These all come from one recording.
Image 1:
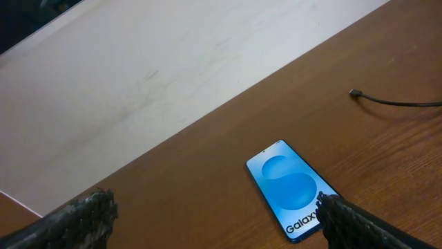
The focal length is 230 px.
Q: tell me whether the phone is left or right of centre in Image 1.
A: Right
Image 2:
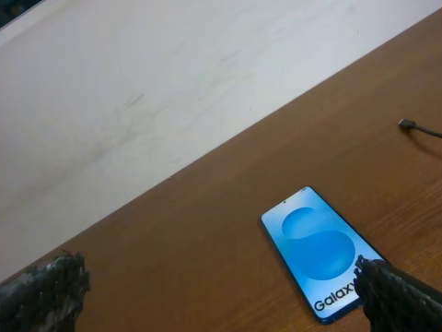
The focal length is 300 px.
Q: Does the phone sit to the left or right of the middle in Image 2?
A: Right
